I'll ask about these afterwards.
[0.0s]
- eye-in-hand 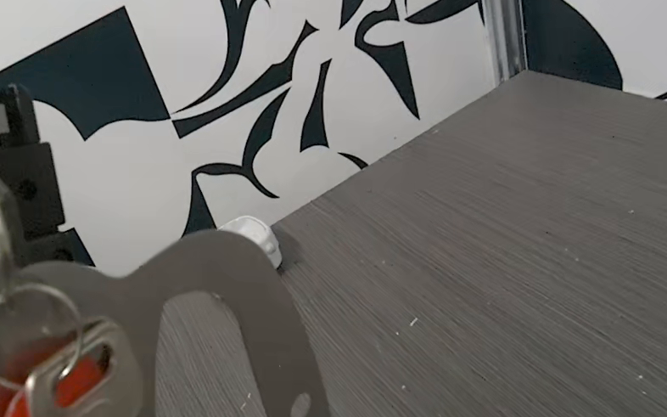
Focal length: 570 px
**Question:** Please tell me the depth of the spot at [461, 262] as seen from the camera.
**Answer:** About 22.9 in.

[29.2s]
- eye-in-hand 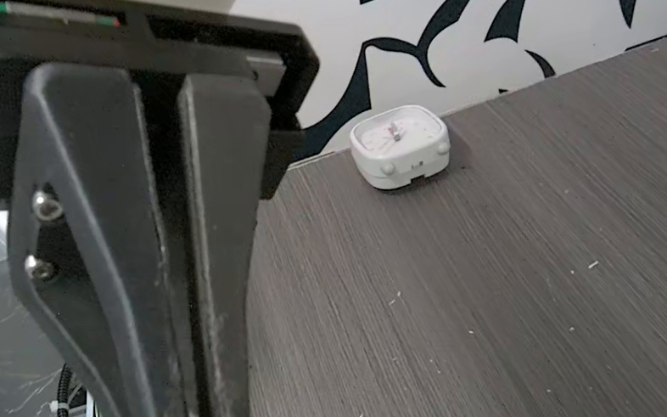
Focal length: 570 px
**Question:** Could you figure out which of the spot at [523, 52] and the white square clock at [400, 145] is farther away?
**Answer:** The spot at [523, 52].

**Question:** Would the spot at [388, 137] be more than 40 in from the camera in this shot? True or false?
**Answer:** False.

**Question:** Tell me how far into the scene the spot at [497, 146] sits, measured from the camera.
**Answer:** About 26.4 in.

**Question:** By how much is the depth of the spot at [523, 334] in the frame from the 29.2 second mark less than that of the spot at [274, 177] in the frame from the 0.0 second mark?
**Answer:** 10.9 in.

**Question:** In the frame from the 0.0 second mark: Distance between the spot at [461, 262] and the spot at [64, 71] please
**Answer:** About 18.0 in.

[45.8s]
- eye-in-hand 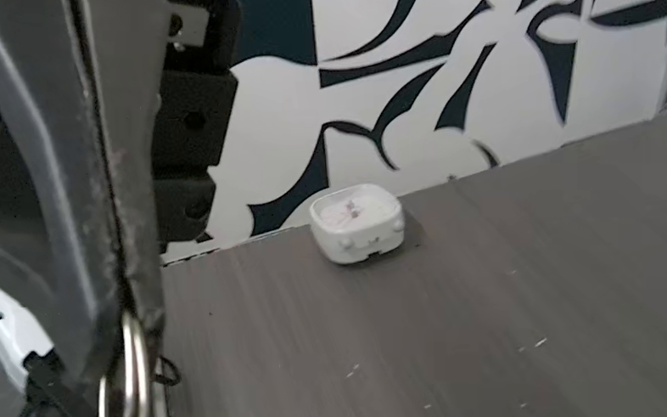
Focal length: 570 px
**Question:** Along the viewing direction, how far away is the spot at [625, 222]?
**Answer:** About 26.4 in.

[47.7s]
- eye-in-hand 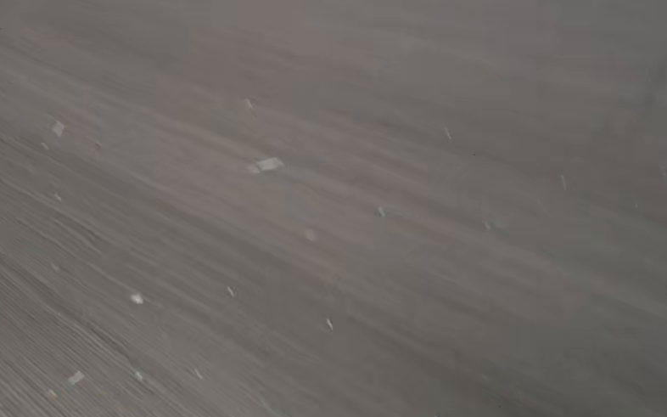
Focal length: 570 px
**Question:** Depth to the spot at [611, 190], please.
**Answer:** About 13.3 in.

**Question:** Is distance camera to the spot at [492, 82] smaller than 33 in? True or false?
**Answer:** True.

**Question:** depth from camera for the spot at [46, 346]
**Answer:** About 13.0 in.

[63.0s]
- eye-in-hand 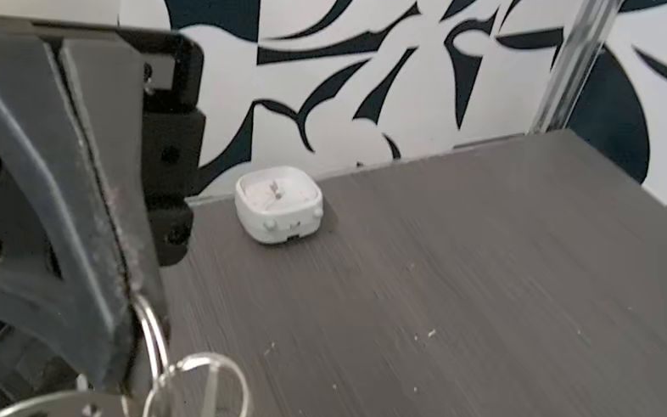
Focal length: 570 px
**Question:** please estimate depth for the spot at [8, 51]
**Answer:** About 4.5 in.

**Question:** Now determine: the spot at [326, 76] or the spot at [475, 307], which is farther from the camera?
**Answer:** The spot at [326, 76].

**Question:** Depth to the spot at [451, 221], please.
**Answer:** About 28.9 in.

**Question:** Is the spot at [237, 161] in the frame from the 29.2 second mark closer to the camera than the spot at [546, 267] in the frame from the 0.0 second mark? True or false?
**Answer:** True.

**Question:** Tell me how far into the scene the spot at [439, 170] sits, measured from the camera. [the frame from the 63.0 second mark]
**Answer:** About 31.8 in.

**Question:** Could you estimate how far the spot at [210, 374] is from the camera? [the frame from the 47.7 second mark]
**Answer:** About 12.1 in.

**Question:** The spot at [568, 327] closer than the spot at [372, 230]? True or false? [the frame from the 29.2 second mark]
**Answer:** True.

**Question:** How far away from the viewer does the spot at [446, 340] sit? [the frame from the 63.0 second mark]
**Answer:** About 23.6 in.

